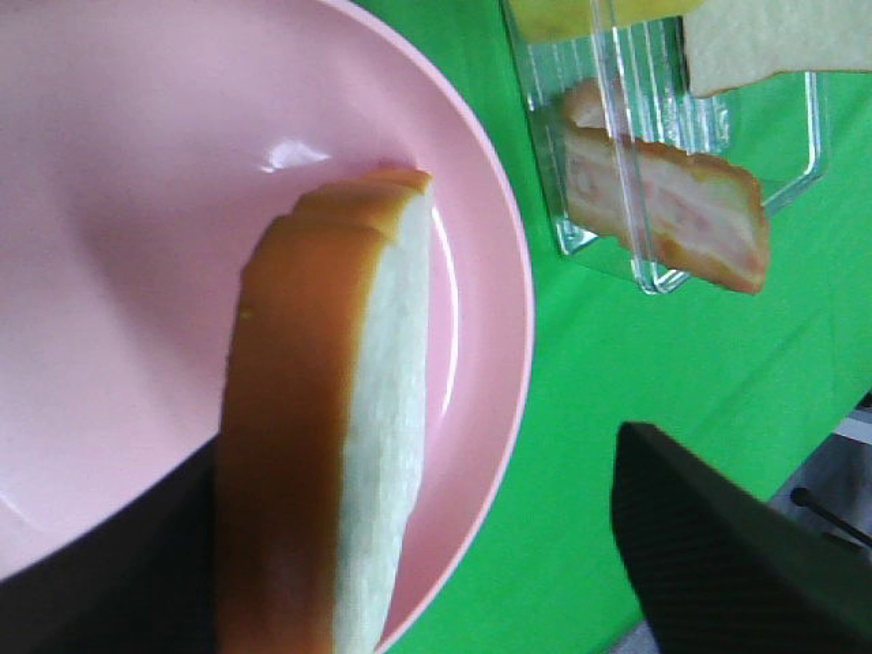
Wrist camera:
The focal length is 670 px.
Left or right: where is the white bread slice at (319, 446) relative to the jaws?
left
